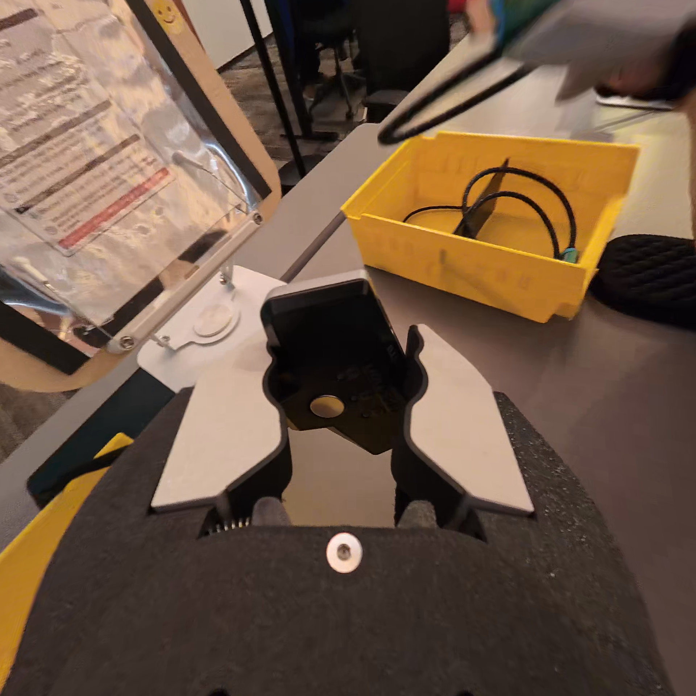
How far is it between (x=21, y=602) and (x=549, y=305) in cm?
56.5

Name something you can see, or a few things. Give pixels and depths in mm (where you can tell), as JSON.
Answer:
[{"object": "glossy black switch", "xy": [331, 361], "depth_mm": 108}, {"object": "black braided cable", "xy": [528, 202]}, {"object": "grey table", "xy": [564, 395], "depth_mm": 305}, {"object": "bright yellow bin", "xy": [471, 271], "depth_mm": 344}]

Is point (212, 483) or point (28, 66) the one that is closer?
point (212, 483)

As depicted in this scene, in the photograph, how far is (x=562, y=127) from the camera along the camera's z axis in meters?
0.591

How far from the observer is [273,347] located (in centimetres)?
10.6

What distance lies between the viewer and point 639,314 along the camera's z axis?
330 mm

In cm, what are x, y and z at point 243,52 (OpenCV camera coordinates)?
(-152.1, -428.1, 423.4)

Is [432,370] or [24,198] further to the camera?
[24,198]

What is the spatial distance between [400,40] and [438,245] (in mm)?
1280

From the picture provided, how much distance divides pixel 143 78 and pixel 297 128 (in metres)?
2.819

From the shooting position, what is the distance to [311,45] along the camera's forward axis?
2.456 metres

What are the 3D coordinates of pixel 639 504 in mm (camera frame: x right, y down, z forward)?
(247, 132, 248)

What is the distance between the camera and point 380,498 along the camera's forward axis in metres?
0.288

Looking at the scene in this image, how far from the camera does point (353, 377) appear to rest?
0.368 ft

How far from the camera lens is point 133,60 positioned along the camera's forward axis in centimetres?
25.6

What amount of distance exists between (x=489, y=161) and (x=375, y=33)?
1.055 m

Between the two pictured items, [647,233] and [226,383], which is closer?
[226,383]

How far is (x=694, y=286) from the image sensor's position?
317mm
